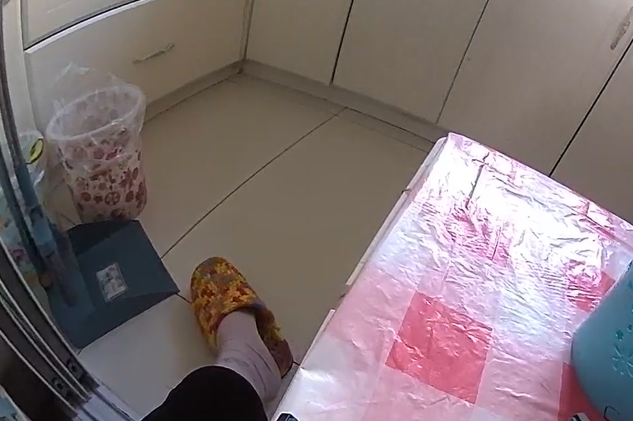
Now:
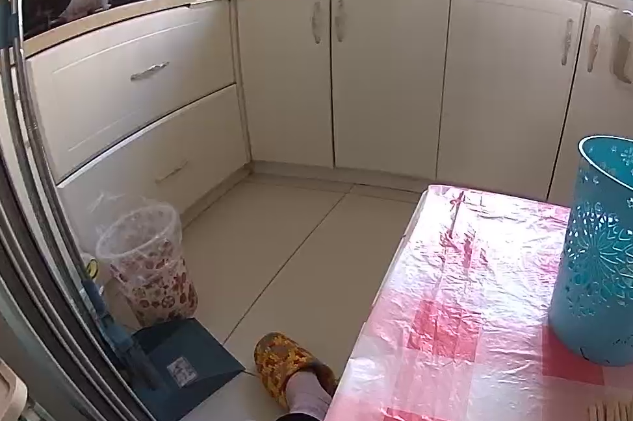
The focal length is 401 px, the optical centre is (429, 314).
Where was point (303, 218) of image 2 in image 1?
[283, 131]
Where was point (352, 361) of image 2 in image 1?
[304, 374]
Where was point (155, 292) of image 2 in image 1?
[99, 186]
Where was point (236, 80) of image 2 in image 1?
out of view
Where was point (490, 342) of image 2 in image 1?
[498, 376]
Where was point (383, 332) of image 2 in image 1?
[355, 334]
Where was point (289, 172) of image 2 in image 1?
[281, 79]
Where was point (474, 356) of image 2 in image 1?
[475, 394]
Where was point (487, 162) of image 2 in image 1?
[496, 122]
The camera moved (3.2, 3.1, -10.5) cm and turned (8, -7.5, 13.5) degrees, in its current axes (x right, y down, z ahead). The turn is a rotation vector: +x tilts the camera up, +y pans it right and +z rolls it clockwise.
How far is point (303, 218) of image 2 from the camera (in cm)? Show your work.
In image 1: (283, 131)
Lens distortion: too large to triangulate
Depth ≈ 120.8 cm
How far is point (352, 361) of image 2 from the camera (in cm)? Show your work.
In image 1: (304, 374)
Lens distortion: small
Without the rotation = (304, 374) rotated by (-8, 7.5, -13.5) degrees = (380, 452)
Shift in y = 452 - 361 = 91 px
Pixels from centre = 452 - 314 = 138 px
Depth = (focal length · move down - pixels from centre · move ahead) / shift = (401 · 3.1 - 138 · (-10.5)) / 91 = (1243.1 - (-1449)) / 91 = 2692.1 / 91 = 29.6 cm
